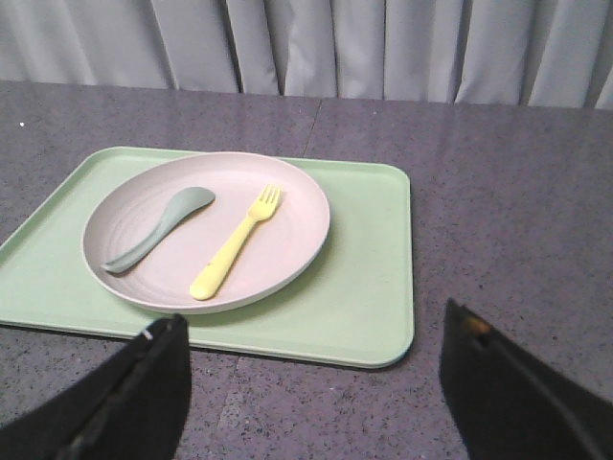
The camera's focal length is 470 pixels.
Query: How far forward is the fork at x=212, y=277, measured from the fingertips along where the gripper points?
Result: 26.5 centimetres
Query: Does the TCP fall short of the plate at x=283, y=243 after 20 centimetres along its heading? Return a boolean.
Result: true
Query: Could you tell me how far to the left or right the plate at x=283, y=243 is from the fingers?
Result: 2.4 centimetres left
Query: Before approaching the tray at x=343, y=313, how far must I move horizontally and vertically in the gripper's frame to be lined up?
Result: 2.8 centimetres right / 13.6 centimetres down
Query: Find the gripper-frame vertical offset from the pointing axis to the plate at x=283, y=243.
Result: 11.0 centimetres down
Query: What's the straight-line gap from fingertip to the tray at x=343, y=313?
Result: 27.2 centimetres
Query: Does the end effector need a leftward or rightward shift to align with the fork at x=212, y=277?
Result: left
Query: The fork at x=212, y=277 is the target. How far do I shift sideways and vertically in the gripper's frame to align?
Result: 8.4 centimetres left / 11.9 centimetres down
